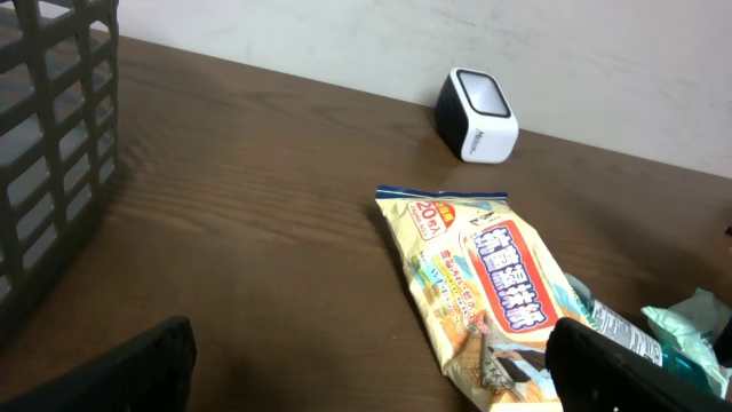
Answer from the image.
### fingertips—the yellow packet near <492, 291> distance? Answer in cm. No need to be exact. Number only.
20

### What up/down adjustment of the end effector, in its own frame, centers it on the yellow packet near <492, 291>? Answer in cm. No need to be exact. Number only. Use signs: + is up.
-10

